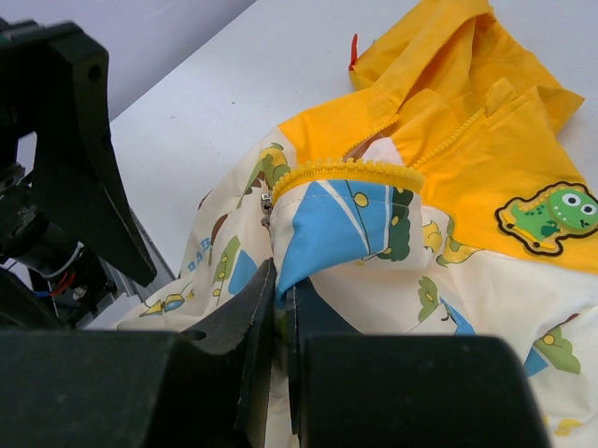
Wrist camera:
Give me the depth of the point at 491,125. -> 265 millimetres.
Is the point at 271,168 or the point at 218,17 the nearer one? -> The point at 271,168.
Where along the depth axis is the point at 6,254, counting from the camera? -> 393 millimetres.
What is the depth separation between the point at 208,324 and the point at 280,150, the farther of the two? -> 234 millimetres.
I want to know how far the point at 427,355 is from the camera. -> 34 millimetres.
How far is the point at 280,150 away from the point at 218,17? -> 579 millimetres.
